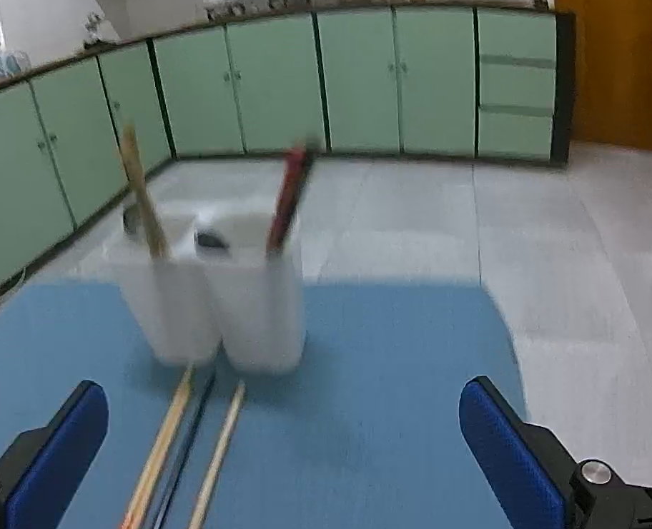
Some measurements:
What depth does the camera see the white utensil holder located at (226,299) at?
12.2 inches.
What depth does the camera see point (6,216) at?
52.5 inches.
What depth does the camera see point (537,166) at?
77.3 inches.
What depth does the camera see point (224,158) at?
93.4 inches.
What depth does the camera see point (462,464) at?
10.6 inches.
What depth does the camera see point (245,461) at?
11.2 inches.
